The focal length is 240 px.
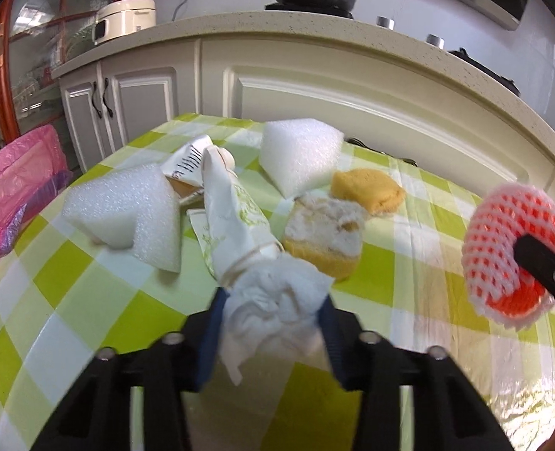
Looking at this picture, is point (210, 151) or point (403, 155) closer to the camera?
point (210, 151)

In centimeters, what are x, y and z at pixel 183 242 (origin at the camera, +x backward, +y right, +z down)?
(-17.3, -7.3, 1.2)

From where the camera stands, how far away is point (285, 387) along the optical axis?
106 mm

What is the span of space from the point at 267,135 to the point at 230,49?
0.268m

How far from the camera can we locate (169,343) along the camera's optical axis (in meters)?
0.068

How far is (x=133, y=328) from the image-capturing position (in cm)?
11.7

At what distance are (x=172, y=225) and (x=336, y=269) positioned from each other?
10.8 centimetres

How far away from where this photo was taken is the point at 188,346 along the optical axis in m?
0.070

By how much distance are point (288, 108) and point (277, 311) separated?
36.6 centimetres

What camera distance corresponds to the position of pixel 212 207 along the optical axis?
0.456 feet

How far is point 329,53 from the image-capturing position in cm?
28.8

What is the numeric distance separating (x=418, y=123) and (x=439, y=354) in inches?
14.30

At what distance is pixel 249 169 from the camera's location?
256 mm

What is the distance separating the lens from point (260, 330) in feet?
0.334

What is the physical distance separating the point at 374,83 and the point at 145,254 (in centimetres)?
36.9

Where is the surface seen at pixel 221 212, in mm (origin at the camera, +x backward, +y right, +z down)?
(-135, -32, -8)

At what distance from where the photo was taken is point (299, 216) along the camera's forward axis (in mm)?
165

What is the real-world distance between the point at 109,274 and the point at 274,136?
179 mm

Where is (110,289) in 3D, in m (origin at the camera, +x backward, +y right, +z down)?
(-0.133, -0.117, 0.044)

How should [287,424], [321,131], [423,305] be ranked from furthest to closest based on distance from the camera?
[321,131] → [423,305] → [287,424]

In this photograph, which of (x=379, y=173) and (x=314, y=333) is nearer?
(x=314, y=333)

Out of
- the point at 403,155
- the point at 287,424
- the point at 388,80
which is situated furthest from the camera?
the point at 403,155

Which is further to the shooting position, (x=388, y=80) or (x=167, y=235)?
(x=388, y=80)
